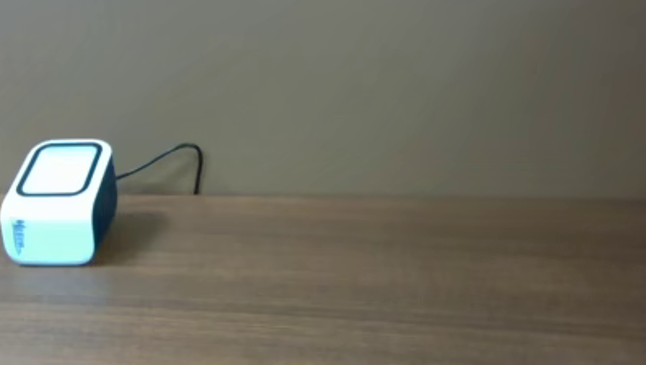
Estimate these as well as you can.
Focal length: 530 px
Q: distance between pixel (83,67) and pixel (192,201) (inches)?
Around 7.6 inches, point to point.
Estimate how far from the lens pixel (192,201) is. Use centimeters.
It's about 61.2 centimeters away.
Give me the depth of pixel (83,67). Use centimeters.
I'd say 57.3 centimeters.
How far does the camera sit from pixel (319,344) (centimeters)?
About 38.4 centimeters from the camera.
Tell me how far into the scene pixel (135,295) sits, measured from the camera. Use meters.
It's roughly 0.431 meters from the lens.
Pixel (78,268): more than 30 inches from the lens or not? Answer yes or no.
No.
